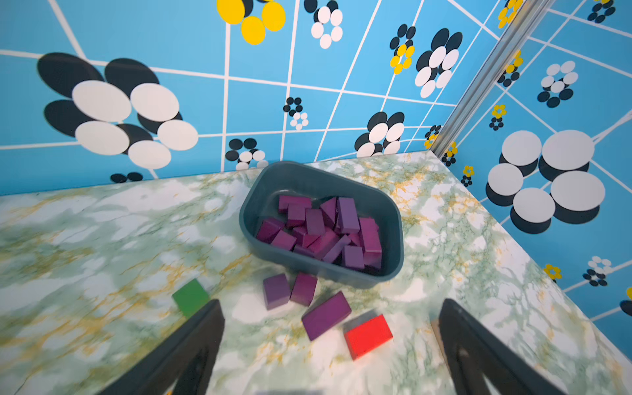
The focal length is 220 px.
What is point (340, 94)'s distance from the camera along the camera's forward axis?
1.446 ft

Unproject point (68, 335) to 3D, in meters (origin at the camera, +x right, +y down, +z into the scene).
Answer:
(-0.273, 0.149, 0.235)

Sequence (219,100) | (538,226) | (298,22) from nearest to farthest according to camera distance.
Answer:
(298,22) → (219,100) → (538,226)

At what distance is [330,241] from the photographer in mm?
368

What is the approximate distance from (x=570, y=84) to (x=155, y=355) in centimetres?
70.8

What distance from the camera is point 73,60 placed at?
25.5cm

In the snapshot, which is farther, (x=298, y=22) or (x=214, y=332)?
(x=298, y=22)

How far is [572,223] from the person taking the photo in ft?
1.553

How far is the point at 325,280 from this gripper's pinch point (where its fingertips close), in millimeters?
263

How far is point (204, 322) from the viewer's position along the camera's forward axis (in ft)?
0.274

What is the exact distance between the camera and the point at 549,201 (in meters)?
0.502

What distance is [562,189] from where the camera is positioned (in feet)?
1.579

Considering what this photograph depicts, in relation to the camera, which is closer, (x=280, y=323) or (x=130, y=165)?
(x=280, y=323)

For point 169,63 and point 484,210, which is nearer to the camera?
point 169,63

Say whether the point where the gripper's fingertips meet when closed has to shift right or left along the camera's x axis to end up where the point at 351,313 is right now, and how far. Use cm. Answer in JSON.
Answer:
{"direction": "right", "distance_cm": 3.6}

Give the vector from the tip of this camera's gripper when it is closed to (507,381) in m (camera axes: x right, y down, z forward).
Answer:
(0.049, 0.000, -0.035)

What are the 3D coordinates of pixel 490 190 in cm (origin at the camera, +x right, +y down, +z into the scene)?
(45.0, 1.4, 60.9)

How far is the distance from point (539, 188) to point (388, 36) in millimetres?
478

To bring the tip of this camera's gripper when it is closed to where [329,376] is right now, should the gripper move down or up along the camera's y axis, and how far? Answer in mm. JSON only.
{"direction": "down", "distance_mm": 166}

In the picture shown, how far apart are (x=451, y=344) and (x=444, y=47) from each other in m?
0.545

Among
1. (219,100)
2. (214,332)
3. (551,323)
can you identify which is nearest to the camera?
(214,332)

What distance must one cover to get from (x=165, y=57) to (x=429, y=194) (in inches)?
21.99

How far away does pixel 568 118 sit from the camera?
458mm

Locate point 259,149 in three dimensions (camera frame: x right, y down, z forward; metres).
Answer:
(-0.136, -0.067, 0.447)

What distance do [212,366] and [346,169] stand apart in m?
0.460

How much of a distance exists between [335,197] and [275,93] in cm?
20.4

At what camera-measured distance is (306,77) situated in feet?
1.265
